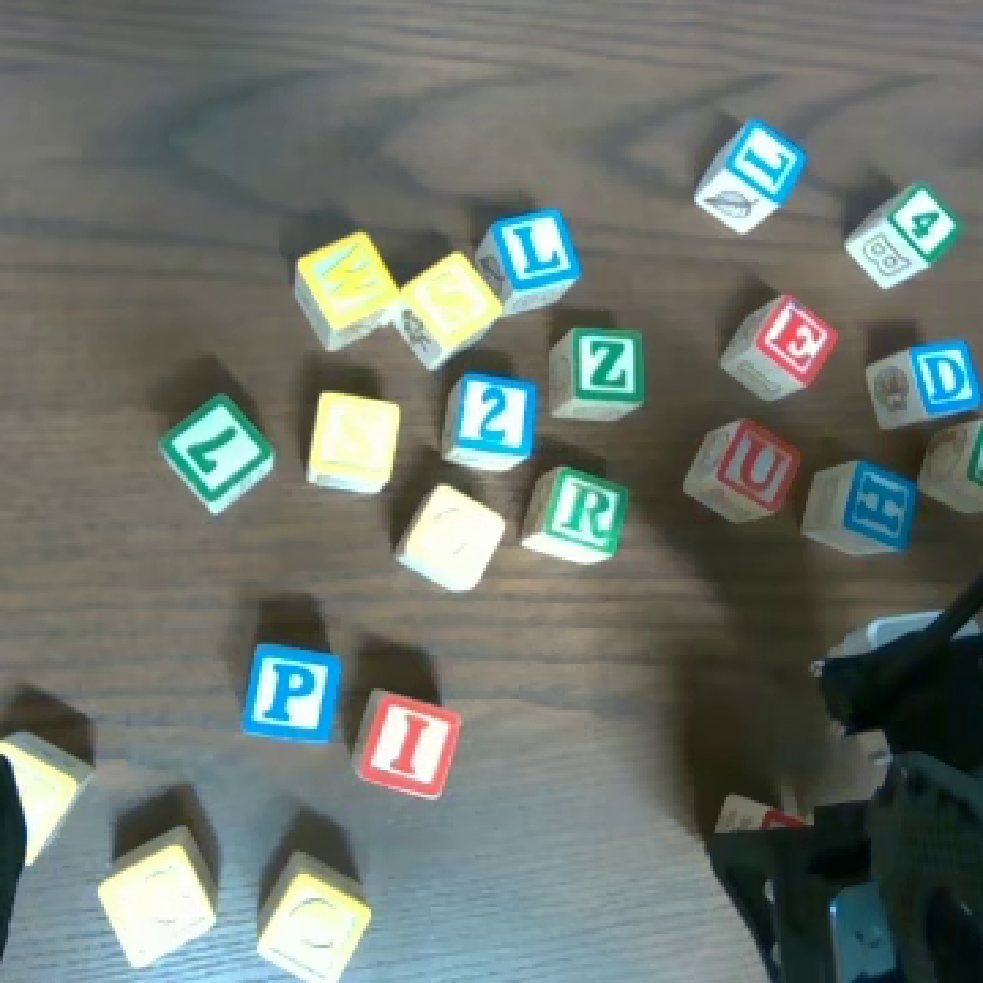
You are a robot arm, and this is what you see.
the cube at pixel [779, 345] or the yellow block at pixel [154, 896] nearest fingertips ... The yellow block
the blue block at pixel [296, 673] along-axis offset from fingertips ... 0.180m
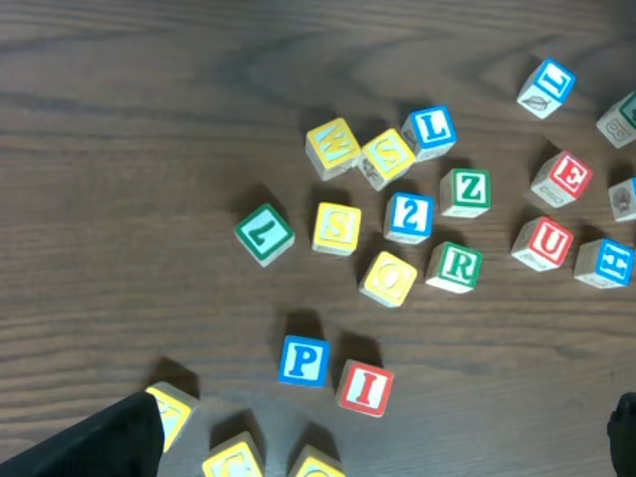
the yellow block at pixel [231, 469] or the cube at pixel [545, 90] nearest fingertips ... The yellow block
the blue block at pixel [306, 350] along-axis offset from fingertips ... 0.181m
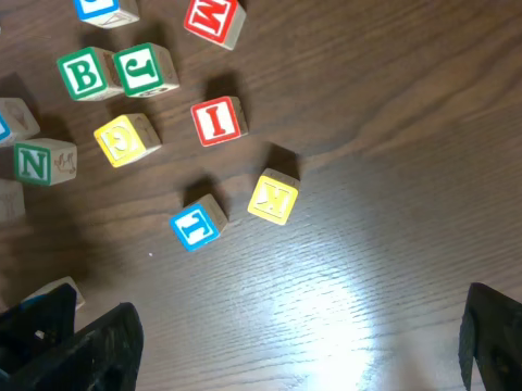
the yellow block at pixel [276, 191] along-axis offset from fingertips ... 0.166m
